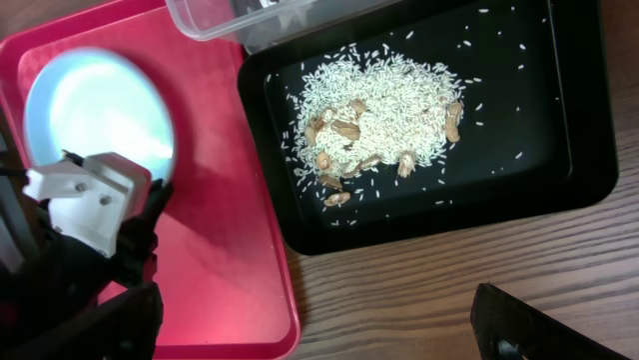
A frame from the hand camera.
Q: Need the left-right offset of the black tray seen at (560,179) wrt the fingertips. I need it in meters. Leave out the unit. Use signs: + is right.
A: 0.212
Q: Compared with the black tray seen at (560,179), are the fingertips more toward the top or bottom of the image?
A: bottom
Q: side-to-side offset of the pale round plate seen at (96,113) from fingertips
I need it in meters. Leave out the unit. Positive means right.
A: -0.247
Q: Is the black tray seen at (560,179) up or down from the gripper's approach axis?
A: down
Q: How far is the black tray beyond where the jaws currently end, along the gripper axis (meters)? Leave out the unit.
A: 0.184
